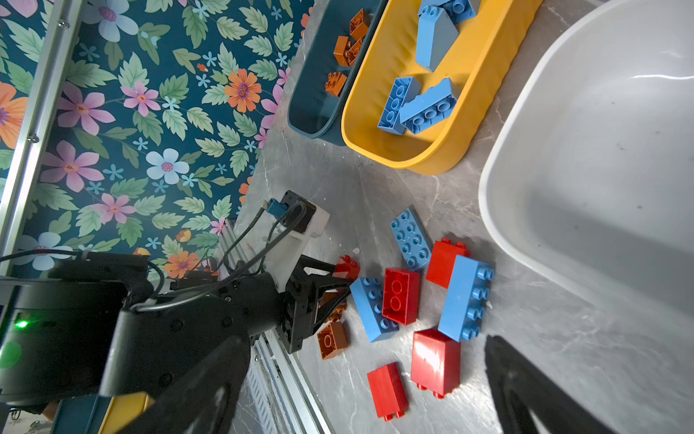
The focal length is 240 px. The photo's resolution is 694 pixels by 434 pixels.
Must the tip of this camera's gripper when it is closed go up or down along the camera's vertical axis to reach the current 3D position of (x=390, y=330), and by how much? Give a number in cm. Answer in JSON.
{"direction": "down", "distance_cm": 6.8}

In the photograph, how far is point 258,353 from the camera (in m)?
0.465

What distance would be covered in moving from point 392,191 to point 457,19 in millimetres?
209

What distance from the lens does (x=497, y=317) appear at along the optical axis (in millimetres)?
208

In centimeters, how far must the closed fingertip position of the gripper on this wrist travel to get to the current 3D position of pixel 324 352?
25.6

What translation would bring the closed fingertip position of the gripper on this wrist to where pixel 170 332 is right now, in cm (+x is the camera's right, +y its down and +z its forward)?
(-12.7, 2.5, 6.8)

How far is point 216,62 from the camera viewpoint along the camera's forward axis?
639 millimetres

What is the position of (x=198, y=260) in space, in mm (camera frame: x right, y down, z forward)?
(-531, 154, 812)

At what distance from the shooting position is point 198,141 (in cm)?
68.5

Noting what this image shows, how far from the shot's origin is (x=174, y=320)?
6.63 inches

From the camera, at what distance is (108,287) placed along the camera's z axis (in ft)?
0.541

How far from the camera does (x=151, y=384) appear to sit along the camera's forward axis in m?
0.146

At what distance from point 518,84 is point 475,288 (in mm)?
189

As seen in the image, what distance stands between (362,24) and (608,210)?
413 millimetres

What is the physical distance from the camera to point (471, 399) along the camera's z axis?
0.685ft

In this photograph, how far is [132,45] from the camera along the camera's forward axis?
547mm

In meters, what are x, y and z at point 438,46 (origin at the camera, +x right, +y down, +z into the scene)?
(0.096, -0.183, 0.289)

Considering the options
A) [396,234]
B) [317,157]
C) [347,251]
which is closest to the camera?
[396,234]

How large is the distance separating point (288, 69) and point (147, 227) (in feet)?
1.959

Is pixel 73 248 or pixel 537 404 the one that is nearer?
pixel 537 404

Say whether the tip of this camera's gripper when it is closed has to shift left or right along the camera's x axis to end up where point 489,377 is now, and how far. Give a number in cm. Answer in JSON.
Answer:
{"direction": "right", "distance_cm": 4.9}

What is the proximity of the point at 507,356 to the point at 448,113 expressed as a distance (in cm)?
24.7

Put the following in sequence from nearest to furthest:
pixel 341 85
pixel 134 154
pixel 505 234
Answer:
pixel 505 234, pixel 341 85, pixel 134 154

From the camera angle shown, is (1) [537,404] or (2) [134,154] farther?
(2) [134,154]

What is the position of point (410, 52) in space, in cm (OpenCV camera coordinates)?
(7.0, -19.8, 32.5)

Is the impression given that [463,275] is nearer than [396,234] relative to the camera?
Yes

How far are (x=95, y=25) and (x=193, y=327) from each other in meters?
0.698
